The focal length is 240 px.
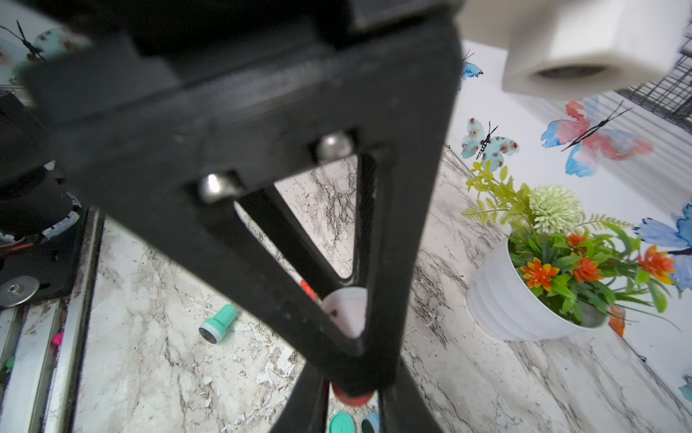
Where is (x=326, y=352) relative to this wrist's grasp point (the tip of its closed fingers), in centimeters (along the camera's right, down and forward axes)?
(-0.6, -1.9, -3.5)

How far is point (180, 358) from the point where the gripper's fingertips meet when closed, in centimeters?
25.2

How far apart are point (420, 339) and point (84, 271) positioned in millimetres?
412

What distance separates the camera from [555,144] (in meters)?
0.48

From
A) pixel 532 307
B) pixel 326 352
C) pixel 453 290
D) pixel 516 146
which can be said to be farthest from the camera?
pixel 516 146

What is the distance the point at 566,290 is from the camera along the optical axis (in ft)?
0.84

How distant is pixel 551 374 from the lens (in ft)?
1.11

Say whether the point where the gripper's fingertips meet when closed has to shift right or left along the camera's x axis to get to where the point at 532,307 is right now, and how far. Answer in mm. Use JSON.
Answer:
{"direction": "right", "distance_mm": 206}

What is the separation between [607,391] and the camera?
1.125ft

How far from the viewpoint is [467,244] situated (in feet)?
1.49

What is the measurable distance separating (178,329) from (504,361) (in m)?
0.41

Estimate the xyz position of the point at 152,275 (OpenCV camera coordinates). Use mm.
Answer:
(-237, 69, 294)

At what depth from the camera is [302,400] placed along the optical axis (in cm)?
6.5

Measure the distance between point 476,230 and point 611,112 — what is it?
0.918 ft

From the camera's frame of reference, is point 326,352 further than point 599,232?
No

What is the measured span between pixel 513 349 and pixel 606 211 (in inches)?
11.81

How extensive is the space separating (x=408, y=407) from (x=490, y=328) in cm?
34.4

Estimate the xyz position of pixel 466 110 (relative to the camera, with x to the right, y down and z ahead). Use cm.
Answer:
(31.3, -25.7, 63.9)

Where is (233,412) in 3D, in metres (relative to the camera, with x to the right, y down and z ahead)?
(-0.112, 0.180, 0.237)

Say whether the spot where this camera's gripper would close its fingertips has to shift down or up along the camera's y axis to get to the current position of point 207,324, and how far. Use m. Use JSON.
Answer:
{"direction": "down", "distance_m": 0.056}

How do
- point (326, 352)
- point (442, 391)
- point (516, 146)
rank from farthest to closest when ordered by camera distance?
point (516, 146), point (442, 391), point (326, 352)

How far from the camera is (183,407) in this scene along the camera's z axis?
230 millimetres

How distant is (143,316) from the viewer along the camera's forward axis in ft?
0.88

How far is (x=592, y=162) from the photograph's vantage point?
0.44 metres

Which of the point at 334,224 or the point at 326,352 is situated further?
the point at 334,224

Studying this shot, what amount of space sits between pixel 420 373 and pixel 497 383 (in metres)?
0.11
